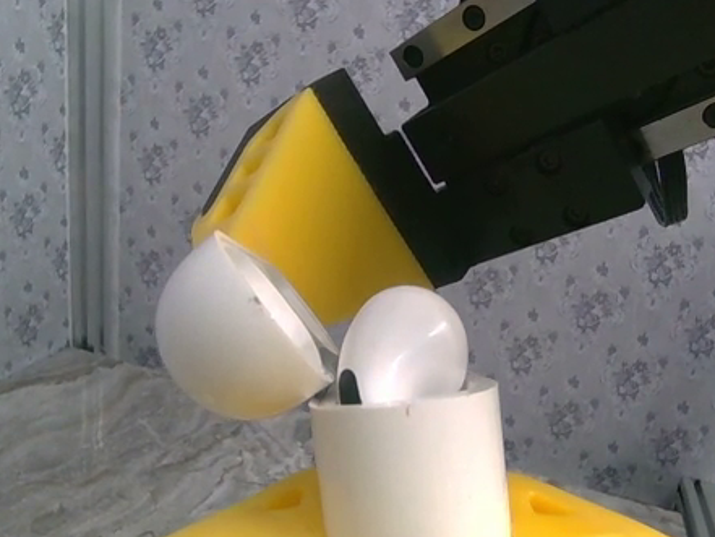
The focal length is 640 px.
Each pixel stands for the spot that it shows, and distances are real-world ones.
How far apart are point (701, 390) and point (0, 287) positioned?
2.446ft

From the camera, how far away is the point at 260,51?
687 millimetres

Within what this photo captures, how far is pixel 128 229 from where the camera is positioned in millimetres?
794

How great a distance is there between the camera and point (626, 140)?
12.9 cm

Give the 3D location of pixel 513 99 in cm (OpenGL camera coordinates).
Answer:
(3.2, 3.4, -12.8)

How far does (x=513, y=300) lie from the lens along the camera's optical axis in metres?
0.667

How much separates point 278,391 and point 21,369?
77.5cm

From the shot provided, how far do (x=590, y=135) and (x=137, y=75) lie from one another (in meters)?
0.706

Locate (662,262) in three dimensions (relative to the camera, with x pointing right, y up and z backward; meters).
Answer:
(0.303, 0.007, -0.614)

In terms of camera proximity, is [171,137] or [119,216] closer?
[171,137]

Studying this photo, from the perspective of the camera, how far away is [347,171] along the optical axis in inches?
5.74

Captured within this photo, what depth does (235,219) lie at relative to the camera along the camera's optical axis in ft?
0.473

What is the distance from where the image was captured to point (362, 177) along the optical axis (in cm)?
14.6

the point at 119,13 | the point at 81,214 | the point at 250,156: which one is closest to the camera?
the point at 250,156

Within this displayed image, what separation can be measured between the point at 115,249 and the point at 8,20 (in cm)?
27.6

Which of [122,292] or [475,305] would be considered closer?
[475,305]

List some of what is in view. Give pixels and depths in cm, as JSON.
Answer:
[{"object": "charging case", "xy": [407, 521], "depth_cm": 5.9}]

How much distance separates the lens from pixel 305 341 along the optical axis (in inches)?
2.93
